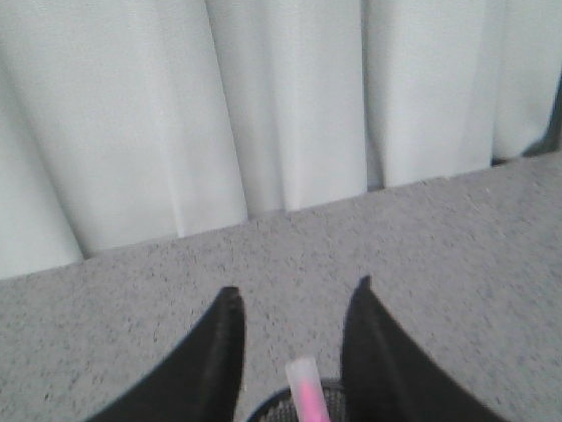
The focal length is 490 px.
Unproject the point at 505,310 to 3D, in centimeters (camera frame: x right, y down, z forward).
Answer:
(18.0, 8.0, 40.0)

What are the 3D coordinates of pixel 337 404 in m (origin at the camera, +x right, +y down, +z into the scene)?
(0.028, 0.096, 0.253)

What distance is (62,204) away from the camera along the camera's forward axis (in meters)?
0.452

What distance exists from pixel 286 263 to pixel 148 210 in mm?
139

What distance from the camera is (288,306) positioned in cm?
41.3

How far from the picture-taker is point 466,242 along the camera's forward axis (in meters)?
0.460

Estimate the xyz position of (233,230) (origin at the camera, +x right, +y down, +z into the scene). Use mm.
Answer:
(-46, 19, 486)

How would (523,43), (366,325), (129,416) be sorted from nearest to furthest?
(129,416)
(366,325)
(523,43)

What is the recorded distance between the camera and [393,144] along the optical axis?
50.2cm

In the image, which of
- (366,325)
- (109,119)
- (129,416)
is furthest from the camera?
(109,119)

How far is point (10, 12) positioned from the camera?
1.166 feet

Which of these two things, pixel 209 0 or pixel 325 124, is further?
pixel 325 124

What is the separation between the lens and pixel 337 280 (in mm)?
431

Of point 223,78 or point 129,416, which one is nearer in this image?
point 129,416

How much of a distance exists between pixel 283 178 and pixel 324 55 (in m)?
0.130

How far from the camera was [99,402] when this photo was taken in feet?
1.175

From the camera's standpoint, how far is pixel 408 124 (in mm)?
486

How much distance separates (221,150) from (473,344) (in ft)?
0.837

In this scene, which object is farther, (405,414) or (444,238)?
(444,238)

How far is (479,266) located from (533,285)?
0.146ft

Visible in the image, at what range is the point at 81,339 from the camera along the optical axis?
1.307 ft

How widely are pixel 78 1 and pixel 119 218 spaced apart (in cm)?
19.9

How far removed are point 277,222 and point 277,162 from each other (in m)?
0.060
